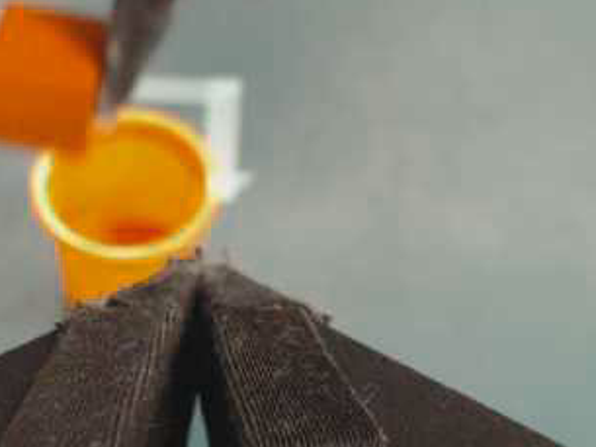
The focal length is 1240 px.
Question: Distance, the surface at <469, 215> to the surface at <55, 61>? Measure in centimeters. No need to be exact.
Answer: Approximately 27 cm

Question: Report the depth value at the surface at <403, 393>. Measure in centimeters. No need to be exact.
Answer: Approximately 8 cm

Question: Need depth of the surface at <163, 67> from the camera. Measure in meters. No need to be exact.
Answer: Approximately 0.51 m

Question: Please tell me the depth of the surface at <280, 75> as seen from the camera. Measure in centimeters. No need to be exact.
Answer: Approximately 51 cm

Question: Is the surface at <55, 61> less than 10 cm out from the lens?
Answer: No

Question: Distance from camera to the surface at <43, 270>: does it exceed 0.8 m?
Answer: No

